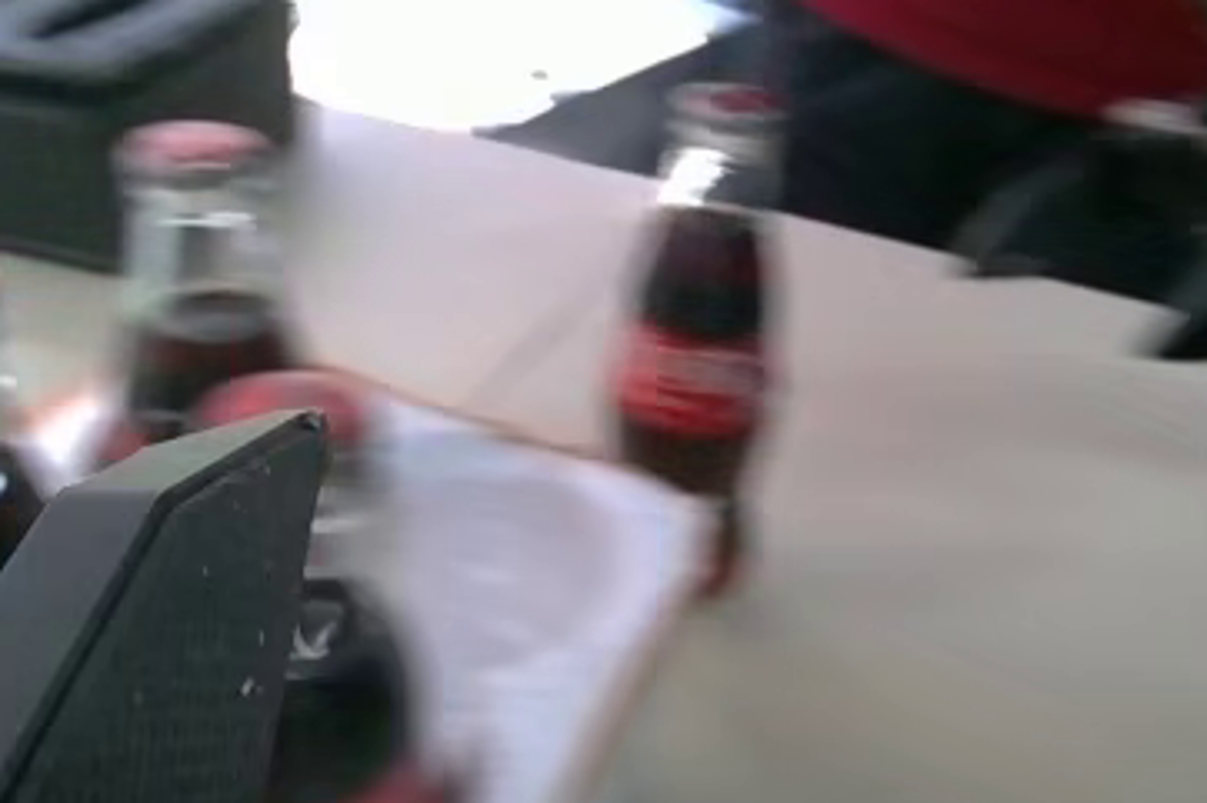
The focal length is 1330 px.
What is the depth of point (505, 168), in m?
0.807
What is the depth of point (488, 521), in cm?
34.2
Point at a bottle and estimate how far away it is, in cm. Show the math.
Position in the image: (691, 388)
Edge pixels: (632, 329), (764, 345)
Size in the image = √((764 − 632)² + (345 − 329)²) = 133 px
Actual size ≈ 4.2 cm
Distance from the camera = focal length × actual size / size in the image = 1330 × 4.2 / 133 = 42.0 cm
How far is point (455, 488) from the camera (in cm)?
35.2
